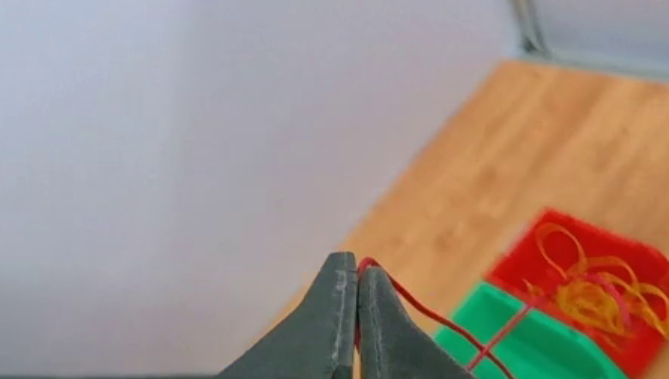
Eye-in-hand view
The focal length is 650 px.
- between the spot at pixel <547, 50> and the spot at pixel <441, 312> which is further from camera
= spot at pixel <547, 50>
- Range to the spot at pixel <113, 259>, in cm? A rough figure will do.
= 75
- What's the camera's distance to the spot at pixel <544, 50>, in cm? A rough figure will do.
= 113
- Is the spot at pixel <415, 56> nearer the camera than the spot at pixel <477, 367> is?
= no
